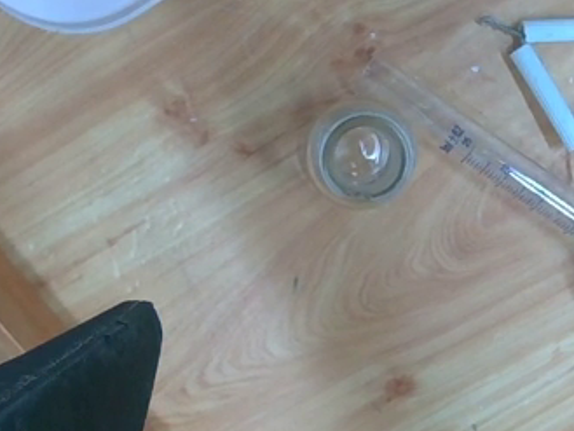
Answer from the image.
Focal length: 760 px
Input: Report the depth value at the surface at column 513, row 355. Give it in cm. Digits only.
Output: 37.4
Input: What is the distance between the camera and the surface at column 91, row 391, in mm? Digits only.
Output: 120
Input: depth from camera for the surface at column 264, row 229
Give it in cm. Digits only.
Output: 36.7
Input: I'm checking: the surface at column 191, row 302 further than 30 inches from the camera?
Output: Nope.
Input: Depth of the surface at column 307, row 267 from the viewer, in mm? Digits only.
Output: 369
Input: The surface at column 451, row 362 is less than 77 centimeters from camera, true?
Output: Yep.
